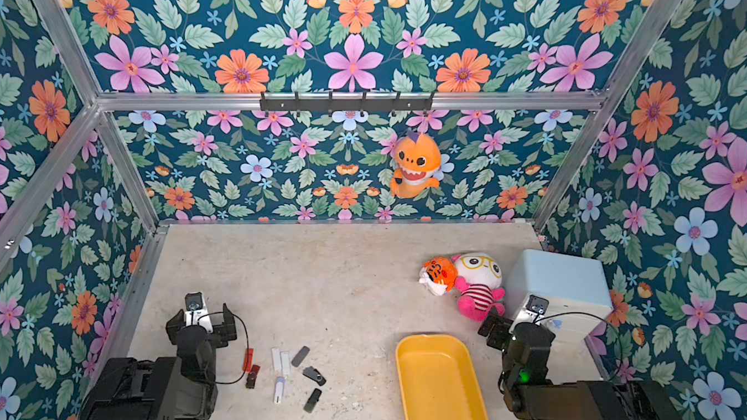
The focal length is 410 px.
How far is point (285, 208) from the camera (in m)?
1.233
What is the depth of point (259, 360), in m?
0.951
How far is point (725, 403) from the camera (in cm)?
69.8
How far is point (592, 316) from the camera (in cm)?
75.2
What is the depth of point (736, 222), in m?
0.678
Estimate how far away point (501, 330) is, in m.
0.842
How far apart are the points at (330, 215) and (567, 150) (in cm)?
67.0
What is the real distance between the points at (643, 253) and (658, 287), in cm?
7.9
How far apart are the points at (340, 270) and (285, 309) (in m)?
0.192
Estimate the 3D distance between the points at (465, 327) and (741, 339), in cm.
48.1
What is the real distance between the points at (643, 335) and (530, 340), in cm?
37.3
